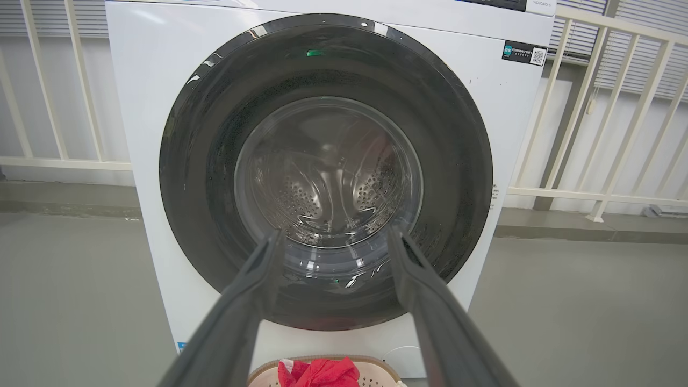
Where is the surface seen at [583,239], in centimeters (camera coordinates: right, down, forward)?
(121.1, 26.1, 127.8)

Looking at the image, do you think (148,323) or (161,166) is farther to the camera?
(148,323)

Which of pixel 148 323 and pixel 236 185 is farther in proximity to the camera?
pixel 148 323

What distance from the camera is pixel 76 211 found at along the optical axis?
1.09 m

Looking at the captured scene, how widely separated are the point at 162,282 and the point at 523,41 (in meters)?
0.66

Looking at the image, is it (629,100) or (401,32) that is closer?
(401,32)

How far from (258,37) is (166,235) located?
1.057ft

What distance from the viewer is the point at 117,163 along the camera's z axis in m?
1.09

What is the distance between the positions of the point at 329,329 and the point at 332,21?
1.468ft

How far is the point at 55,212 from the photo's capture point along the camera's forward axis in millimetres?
1083

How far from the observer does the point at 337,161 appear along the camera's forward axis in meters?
0.40

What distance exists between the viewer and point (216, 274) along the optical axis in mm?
392

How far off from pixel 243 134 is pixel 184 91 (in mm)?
83

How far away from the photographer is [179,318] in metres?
0.46

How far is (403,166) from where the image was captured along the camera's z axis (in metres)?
0.39

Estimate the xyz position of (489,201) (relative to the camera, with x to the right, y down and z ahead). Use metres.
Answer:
(0.203, 0.018, 0.363)

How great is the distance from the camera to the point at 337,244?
446 mm

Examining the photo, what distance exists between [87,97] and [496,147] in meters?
1.37

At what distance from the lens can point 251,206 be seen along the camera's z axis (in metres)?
0.41

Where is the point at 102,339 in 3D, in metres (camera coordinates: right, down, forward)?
(-0.576, 0.361, 0.589)

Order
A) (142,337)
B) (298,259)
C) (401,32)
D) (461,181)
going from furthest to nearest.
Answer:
(142,337) → (298,259) → (461,181) → (401,32)

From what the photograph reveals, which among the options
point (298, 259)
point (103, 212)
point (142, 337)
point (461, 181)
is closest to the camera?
point (461, 181)

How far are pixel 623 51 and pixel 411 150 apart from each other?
1421 millimetres
